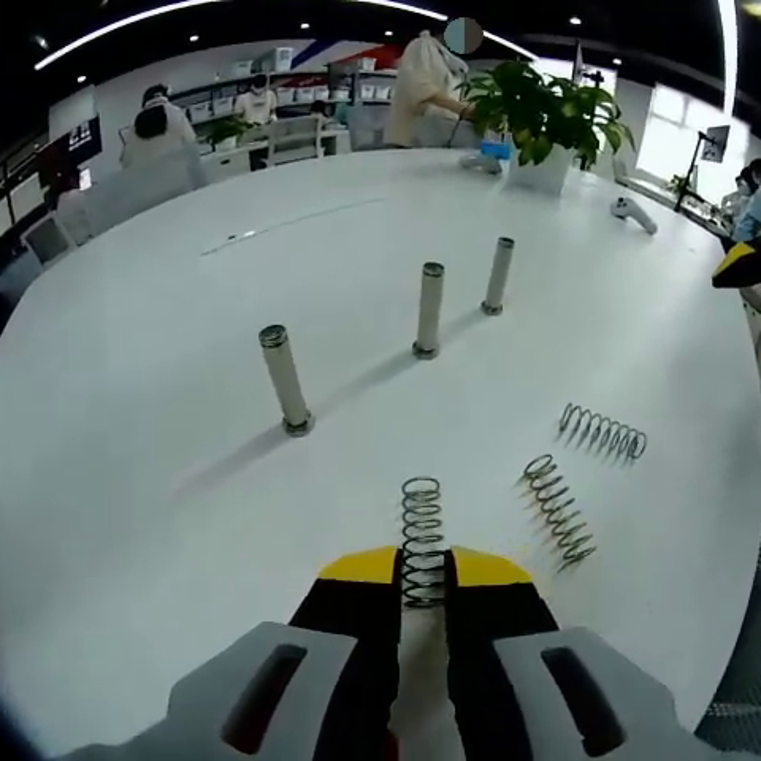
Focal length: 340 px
please estimate depth for the spring at pixel (424, 538)

5.1 inches

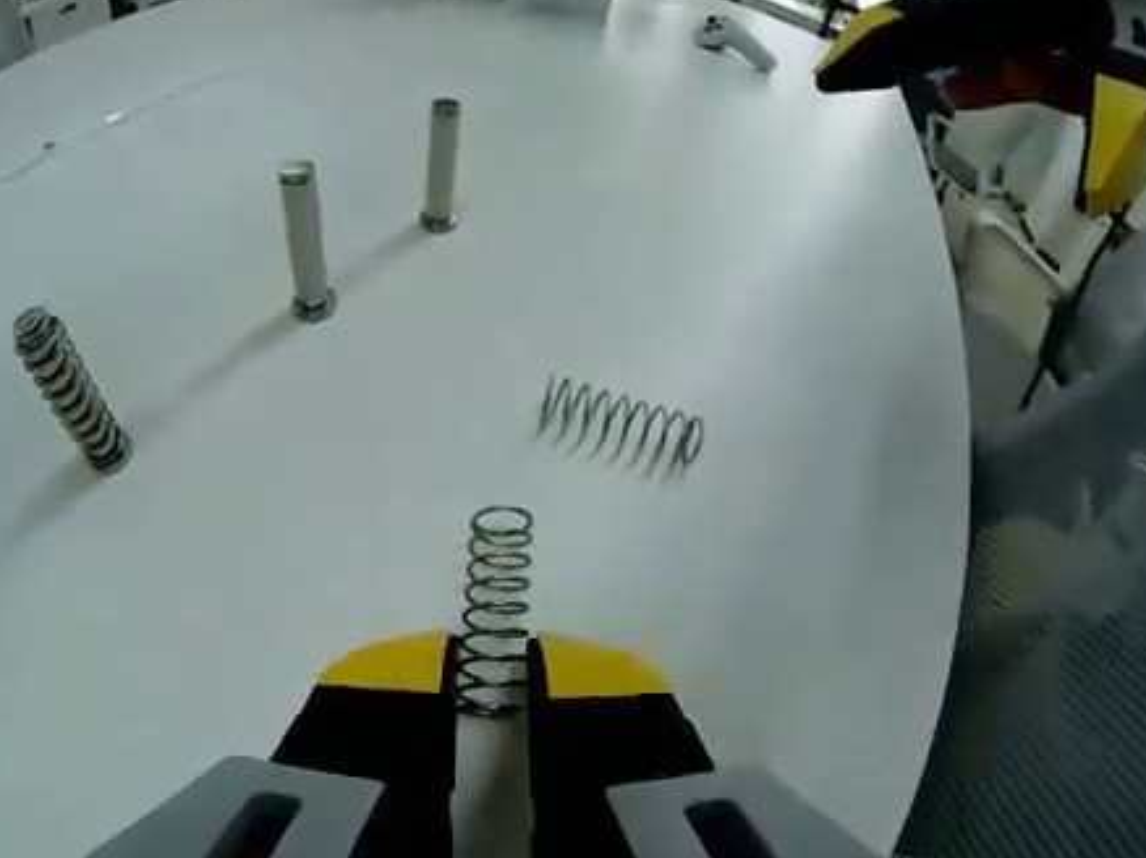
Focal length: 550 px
please estimate depth for the spring at pixel (503, 579)

5.4 inches

